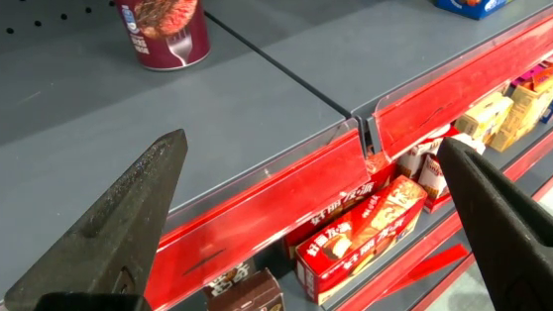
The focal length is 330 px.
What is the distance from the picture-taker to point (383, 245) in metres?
0.56

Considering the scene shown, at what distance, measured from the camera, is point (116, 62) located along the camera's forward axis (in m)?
0.29

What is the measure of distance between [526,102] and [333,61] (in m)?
0.59

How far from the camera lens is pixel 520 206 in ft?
0.28

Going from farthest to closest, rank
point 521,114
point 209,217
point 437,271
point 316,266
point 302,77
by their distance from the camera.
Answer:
point 437,271 → point 521,114 → point 316,266 → point 302,77 → point 209,217

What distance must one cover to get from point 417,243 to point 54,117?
580 millimetres

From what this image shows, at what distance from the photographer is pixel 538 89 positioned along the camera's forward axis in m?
0.63

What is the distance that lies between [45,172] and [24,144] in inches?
1.59

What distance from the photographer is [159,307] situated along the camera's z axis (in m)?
0.18

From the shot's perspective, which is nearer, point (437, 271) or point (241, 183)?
point (241, 183)

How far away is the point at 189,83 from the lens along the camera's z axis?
26.2 centimetres

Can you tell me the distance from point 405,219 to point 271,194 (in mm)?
419

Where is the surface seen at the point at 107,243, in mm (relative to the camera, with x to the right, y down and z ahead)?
(-39, 20, 76)

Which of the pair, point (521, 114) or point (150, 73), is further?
point (521, 114)

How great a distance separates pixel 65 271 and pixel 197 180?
0.12 m

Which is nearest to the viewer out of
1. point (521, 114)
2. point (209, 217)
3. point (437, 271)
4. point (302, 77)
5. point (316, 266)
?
point (209, 217)

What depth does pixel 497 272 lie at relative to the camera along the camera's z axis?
3.39 inches

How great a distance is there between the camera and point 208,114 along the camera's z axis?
23.4 centimetres

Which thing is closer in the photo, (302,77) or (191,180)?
(191,180)

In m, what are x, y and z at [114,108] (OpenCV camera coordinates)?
(-0.122, -0.035, 0.248)

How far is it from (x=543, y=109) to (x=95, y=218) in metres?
0.90

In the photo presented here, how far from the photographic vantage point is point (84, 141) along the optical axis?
0.23m

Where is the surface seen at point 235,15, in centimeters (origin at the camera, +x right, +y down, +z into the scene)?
(-4.3, -14.5, 33.9)
